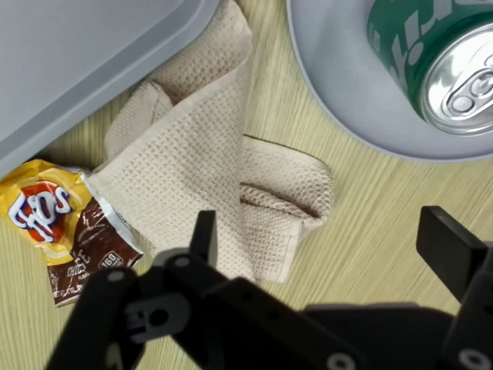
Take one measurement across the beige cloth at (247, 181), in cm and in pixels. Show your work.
Real size: about 17.3 cm
Endpoints: (144, 80), (303, 237)
Apparent size = sqrt((303 - 144)^2 + (237 - 80)^2) = 223 px
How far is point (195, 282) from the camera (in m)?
0.102
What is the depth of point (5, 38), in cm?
25.0
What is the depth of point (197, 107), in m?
0.236
